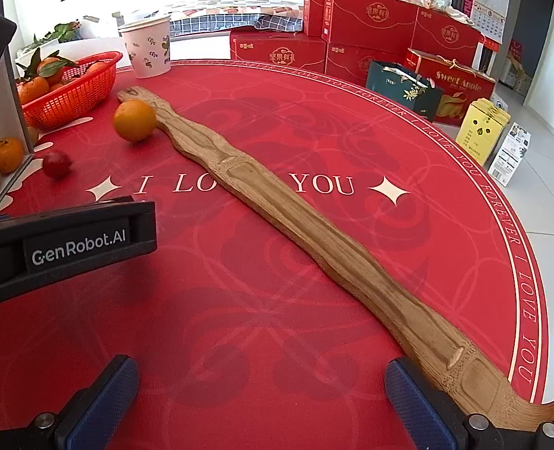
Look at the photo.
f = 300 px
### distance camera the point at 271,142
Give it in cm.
21.8 centimetres

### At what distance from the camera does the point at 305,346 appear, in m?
0.114 metres

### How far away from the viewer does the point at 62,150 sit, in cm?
22.3 centimetres

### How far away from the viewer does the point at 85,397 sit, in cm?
6.5 centimetres

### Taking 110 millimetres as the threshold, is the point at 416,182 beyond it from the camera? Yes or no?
Yes

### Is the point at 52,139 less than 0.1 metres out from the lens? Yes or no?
No

